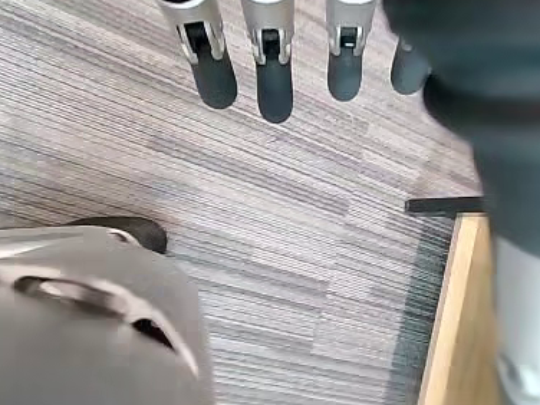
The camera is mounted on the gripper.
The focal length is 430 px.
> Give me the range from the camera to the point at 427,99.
0.060 m
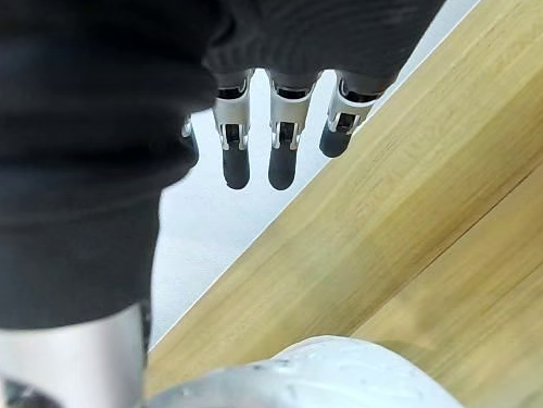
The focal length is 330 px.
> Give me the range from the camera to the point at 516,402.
0.099 m
